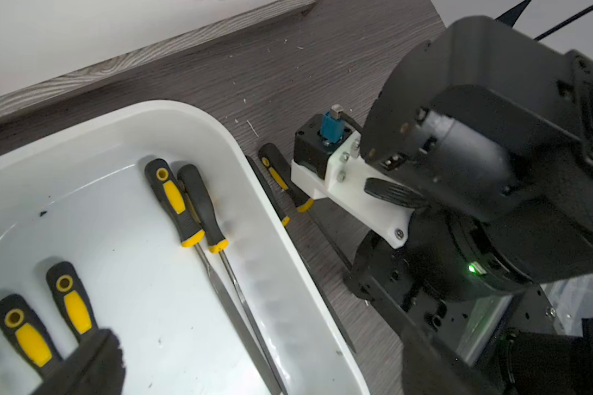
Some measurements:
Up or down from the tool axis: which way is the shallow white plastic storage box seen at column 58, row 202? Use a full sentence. In the gripper's frame, the vertical direction toward the shallow white plastic storage box seen at column 58, row 202 is down.
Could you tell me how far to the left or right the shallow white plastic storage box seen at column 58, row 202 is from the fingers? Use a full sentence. The horizontal offset in the image from the tool tip to the shallow white plastic storage box seen at column 58, row 202 is 4.8 in left.
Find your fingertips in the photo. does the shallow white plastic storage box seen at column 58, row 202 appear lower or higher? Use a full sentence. The shallow white plastic storage box seen at column 58, row 202 is higher in the photo.
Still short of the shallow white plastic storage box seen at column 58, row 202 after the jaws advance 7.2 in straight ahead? Nope.
